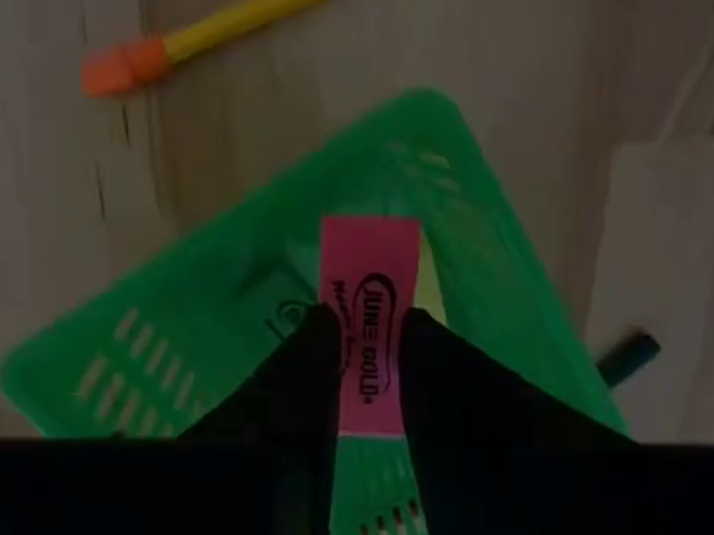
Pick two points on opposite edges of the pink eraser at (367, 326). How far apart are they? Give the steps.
Physical size: about 4.3 cm
Endpoints: (365, 435), (370, 216)
Apparent size = sqrt((370 - 365)^2 + (435 - 216)^2) = 219 px
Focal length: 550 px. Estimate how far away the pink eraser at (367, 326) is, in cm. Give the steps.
Distance = focal length * physical size / apparent size = 550 * 4.3 / 219 = 10.8 cm
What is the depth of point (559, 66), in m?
0.16
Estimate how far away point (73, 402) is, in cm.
13.1
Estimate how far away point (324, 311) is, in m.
0.10
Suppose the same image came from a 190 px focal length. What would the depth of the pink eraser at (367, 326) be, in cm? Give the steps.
Distance = focal length * physical size / apparent size = 190 * 4.3 / 219 = 3.7 cm
